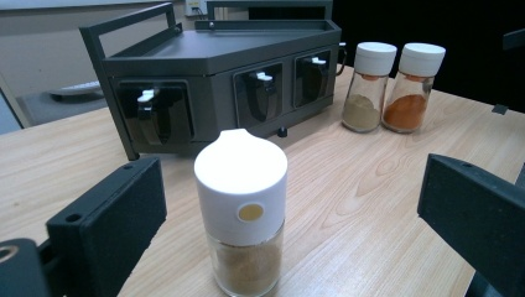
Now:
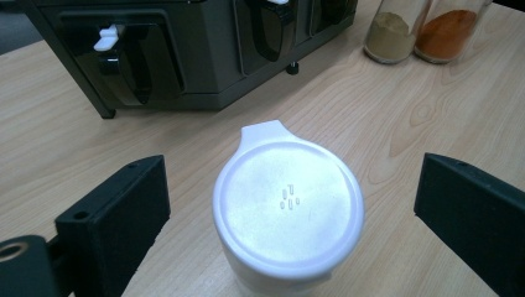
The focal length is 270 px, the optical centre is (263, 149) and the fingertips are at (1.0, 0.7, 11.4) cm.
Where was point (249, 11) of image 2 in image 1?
[245, 85]
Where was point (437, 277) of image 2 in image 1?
[390, 288]
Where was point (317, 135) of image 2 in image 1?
[296, 179]
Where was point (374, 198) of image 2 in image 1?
[340, 225]
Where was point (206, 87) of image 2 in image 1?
[209, 136]
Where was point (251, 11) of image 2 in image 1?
[247, 86]
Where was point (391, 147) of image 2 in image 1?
[358, 190]
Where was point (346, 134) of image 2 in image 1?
[320, 179]
